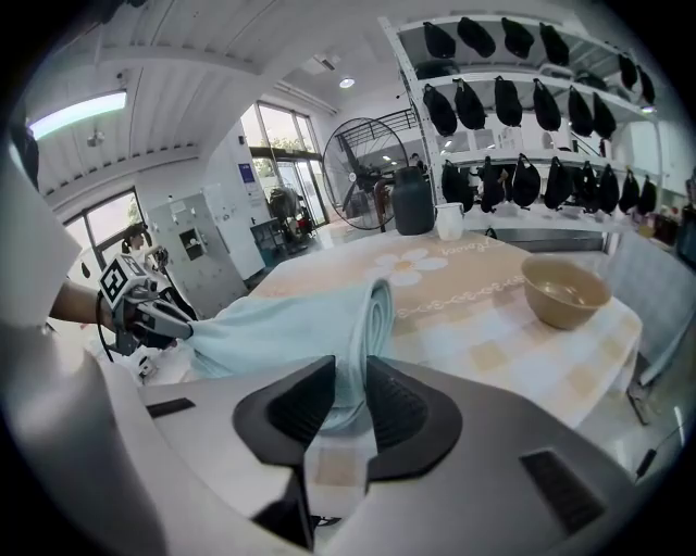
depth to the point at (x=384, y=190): 530 mm
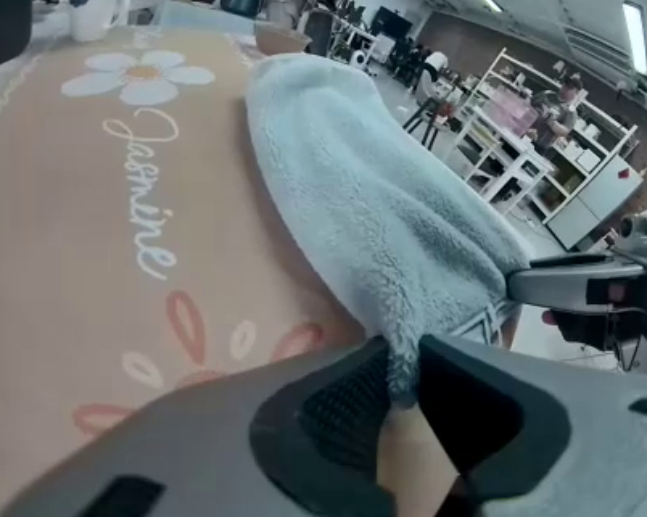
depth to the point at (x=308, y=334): 126 mm
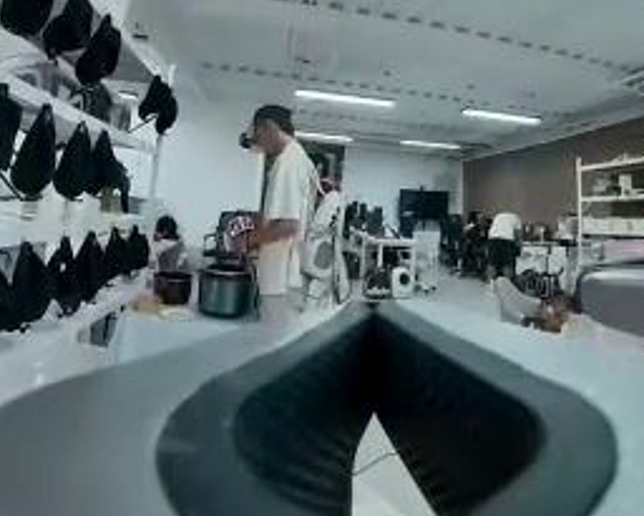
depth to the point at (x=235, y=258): 1918 mm
